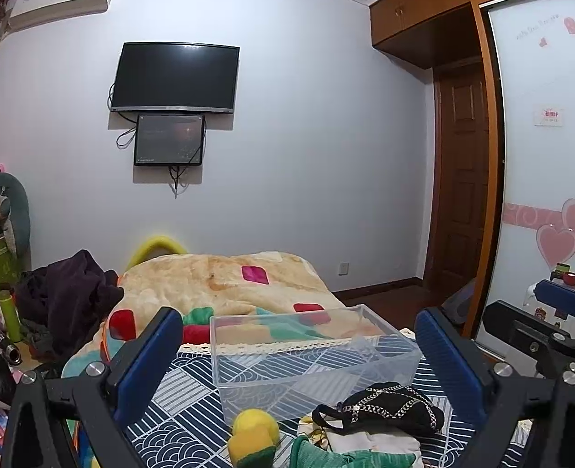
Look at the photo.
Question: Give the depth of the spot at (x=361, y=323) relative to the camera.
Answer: In this image, the depth of the spot at (x=361, y=323) is roughly 44.3 cm.

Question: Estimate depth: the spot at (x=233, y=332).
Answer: The z-distance from the camera to the spot at (x=233, y=332) is 42.2 cm.

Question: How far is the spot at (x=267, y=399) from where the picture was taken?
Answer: In this image, the depth of the spot at (x=267, y=399) is roughly 25.9 cm.

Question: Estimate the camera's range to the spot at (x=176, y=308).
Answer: Seen from the camera, the spot at (x=176, y=308) lies at a depth of 70.7 cm.

